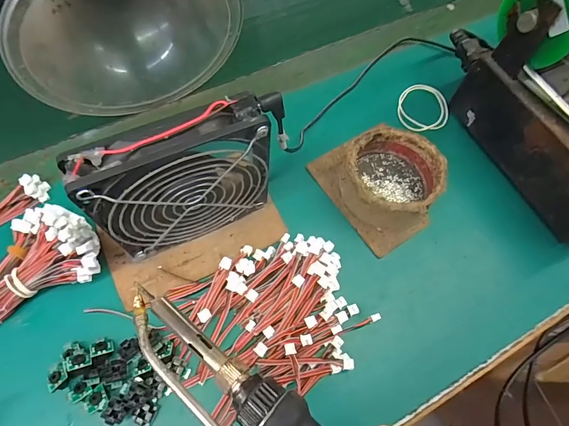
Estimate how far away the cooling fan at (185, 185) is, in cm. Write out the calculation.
Endpoints: (65, 191), (285, 115)
Physical size ≈ 16.5 cm
Apparent size = √((285 − 65)² + (191 − 115)²) = 233 px
Focal length ≈ 360 px
Depth = focal length × physical size / apparent size = 360 × 16.5 / 233 = 25.5 cm
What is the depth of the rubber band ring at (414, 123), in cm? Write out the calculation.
Endpoints: (396, 109), (448, 108)
Physical size ≈ 5.5 cm
Apparent size = √((448 − 396)² + (109 − 108)²) = 52 px
Depth = focal length × physical size / apparent size = 360 × 5.5 / 52 = 38.1 cm
